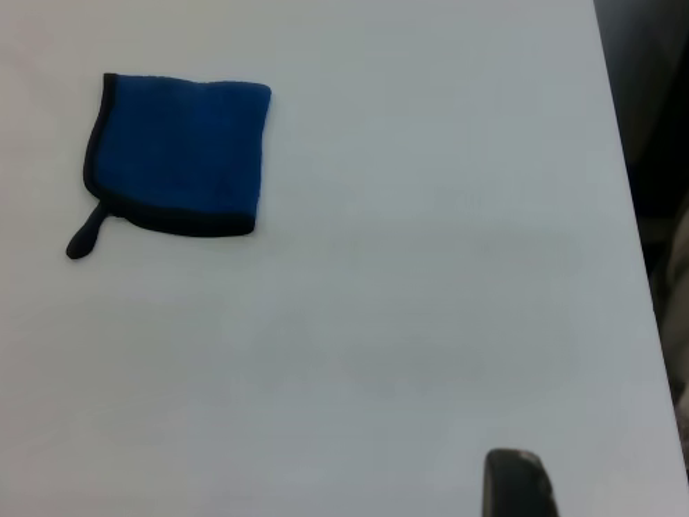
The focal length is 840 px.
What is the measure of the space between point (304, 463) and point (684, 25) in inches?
29.71

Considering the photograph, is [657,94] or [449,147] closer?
[449,147]

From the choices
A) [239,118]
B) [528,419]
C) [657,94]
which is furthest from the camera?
[657,94]

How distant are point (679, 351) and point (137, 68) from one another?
0.51 metres

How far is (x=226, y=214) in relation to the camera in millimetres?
542

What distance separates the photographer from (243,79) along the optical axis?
0.61m

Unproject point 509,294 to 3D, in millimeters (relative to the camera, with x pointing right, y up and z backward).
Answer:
(104, -23, -529)

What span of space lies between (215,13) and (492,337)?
32.4cm

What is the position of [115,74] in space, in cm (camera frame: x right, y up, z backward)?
(-15.9, 12.8, -59.5)

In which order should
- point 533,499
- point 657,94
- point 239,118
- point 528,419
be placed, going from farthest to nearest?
point 657,94 > point 239,118 > point 528,419 > point 533,499

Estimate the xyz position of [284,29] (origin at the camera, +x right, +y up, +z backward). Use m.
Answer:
(-0.044, 0.170, -0.635)

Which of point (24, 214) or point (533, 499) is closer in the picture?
point (533, 499)

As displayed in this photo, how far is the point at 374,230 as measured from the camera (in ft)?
1.80

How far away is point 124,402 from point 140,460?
0.119ft

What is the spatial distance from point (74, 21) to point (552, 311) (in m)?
0.40

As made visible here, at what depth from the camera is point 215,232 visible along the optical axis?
541 mm

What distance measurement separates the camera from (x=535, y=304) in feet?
1.73

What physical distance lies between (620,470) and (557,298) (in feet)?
0.36

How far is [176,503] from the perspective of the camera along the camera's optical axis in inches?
17.92

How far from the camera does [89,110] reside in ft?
1.93

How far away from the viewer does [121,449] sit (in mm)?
469

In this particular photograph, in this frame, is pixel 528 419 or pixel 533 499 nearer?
pixel 533 499

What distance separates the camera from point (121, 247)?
0.53 meters
